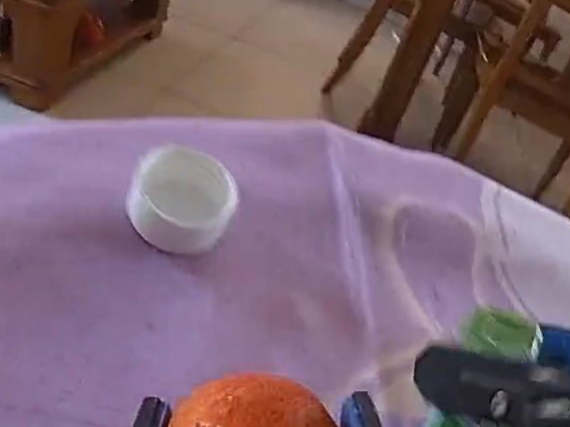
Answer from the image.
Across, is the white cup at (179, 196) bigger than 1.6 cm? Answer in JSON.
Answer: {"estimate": true}
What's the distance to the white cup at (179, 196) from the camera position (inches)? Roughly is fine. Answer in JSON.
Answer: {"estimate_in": 8}
